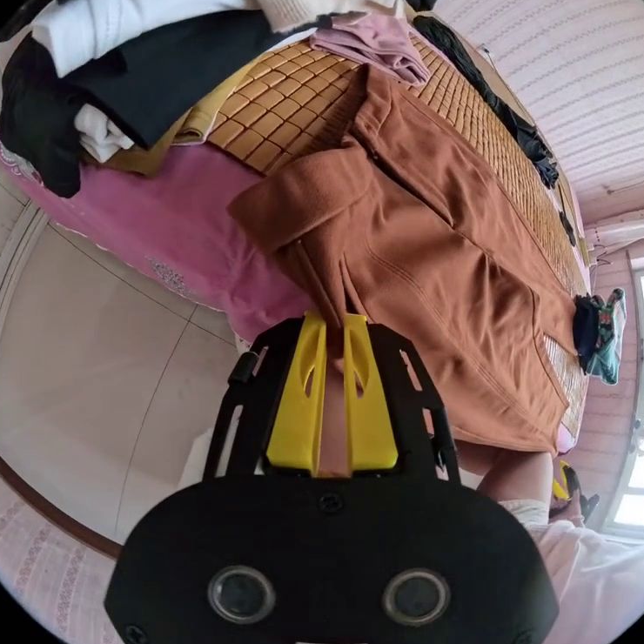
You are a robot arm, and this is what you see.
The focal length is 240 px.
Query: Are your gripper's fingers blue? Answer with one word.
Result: No
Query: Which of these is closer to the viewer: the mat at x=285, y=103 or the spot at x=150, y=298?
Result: Closer: the mat at x=285, y=103
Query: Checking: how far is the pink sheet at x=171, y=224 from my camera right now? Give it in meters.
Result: Roughly 0.225m.
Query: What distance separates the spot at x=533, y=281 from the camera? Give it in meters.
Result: Somewhere near 0.537m.
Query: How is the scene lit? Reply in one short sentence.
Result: Daylight comes in from a window on the right.
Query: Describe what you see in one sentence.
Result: A black gripper with yellow fingers is at the edge of a brown garment spread on a bed with a woven tile mat and a pink sheet, with other clothes piled nearby.
